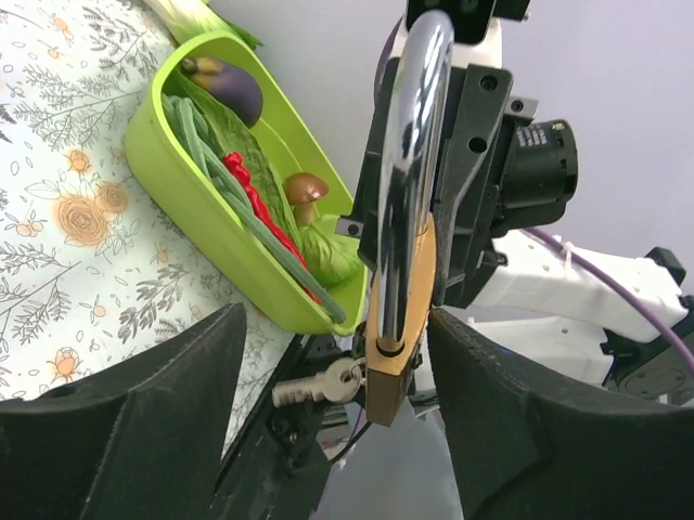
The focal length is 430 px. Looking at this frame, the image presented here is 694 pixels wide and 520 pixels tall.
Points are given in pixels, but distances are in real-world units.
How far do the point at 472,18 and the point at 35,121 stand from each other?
334mm

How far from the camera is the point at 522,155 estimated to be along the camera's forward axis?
25.9 cm

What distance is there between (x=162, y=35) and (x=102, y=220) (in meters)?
0.303

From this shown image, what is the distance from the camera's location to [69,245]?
324 mm

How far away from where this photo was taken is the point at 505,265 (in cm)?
33.4

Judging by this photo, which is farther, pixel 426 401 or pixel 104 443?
pixel 426 401

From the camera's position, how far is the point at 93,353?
31.1 centimetres

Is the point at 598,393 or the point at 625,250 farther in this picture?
the point at 625,250

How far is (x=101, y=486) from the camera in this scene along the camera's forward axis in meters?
0.063

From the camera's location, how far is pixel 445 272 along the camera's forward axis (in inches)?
7.07

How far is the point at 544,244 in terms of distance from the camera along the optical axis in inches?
14.33

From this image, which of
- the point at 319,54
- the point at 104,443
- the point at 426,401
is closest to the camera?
the point at 104,443

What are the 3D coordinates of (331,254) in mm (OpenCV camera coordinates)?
(-10, -13, 567)

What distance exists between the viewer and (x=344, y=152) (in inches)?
27.03

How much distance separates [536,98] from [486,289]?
0.378m

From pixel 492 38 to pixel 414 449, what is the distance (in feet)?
2.273

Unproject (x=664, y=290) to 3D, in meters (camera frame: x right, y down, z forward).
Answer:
(0.282, 0.023, 0.364)

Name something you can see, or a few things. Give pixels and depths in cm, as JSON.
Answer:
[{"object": "key", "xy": [315, 386], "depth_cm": 47.2}, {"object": "green tray", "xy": [163, 141], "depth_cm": 35.2}, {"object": "padlock", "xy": [397, 325], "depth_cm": 12.4}]
